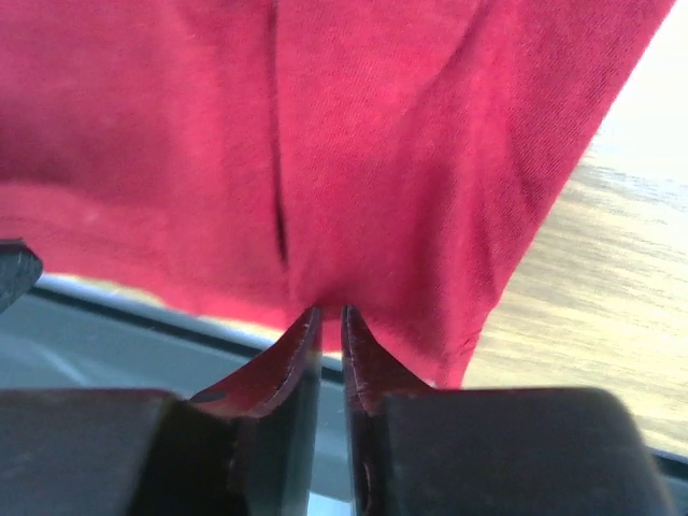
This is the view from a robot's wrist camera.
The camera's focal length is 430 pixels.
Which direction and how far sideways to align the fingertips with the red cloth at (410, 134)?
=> 2.2 centimetres to the right
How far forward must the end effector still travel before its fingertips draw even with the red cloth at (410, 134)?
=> 1.4 centimetres
